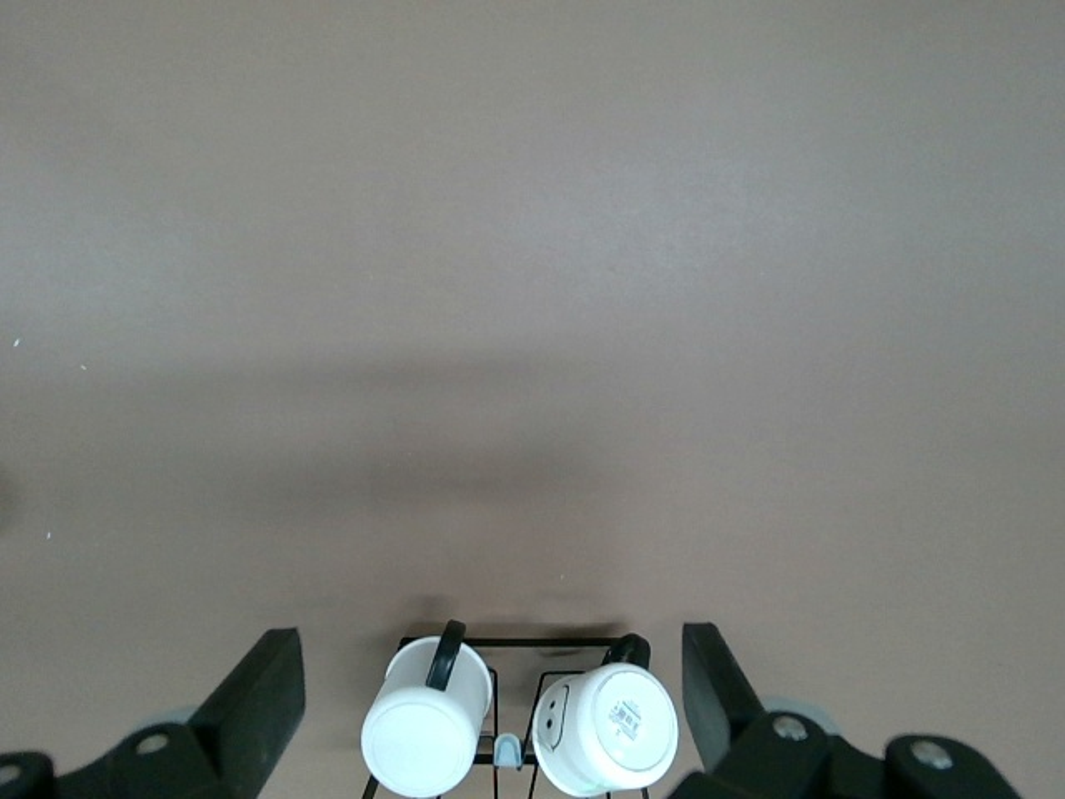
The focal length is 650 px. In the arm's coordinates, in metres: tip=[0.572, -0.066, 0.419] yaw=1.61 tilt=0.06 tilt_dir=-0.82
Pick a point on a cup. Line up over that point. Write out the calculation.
Cup: at (423, 723)
Spot straight below the gripper: (541, 395)
Offset right in the image ≈ -0.084 m
Offset up in the image ≈ -0.217 m
Image right, in the arm's axes = (cos(yaw), sin(yaw)) = (cos(1.61), sin(1.61)) = (-0.039, 0.999)
Image up, in the arm's axes = (-sin(yaw), cos(yaw)) = (-0.999, -0.039)
Move = offset right × image right + offset up × image up = -0.084 × (-0.039, 0.999) + (-0.217) × (-0.999, -0.039) = (0.220, -0.075) m
Goal = tip + move = (0.572, -0.066) + (0.220, -0.075) = (0.792, -0.141) m
Length of the move = √(0.220² + (-0.075)²) = 0.232 m
Already lined up (within 0.02 m)? 0.232 ≥ 0.02, so no
